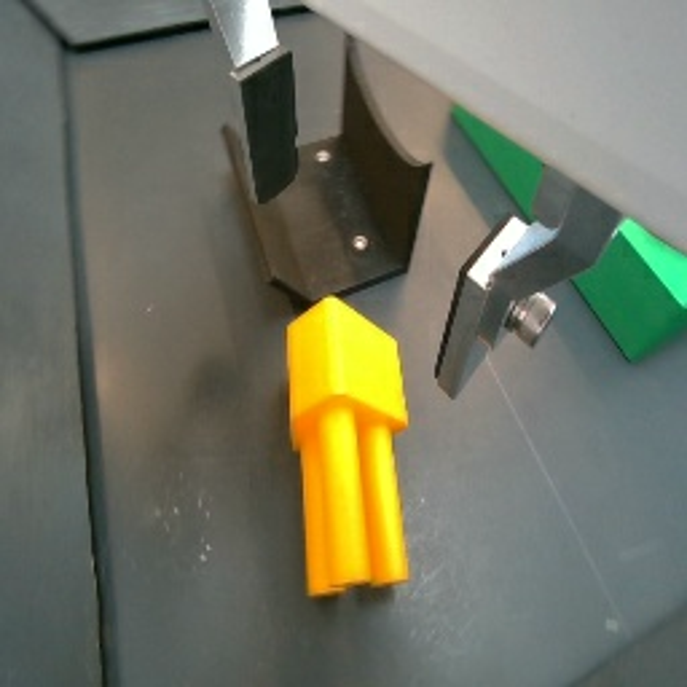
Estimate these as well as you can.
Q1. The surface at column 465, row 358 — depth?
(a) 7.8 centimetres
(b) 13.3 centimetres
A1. b

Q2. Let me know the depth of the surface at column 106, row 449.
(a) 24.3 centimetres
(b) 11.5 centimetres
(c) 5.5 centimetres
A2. a

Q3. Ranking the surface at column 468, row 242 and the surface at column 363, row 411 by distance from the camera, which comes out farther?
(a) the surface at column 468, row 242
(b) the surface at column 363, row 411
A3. a

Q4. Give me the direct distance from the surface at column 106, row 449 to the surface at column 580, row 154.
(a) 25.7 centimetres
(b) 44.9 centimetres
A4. a

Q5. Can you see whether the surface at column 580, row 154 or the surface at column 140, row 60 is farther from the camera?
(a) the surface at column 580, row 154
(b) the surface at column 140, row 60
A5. b

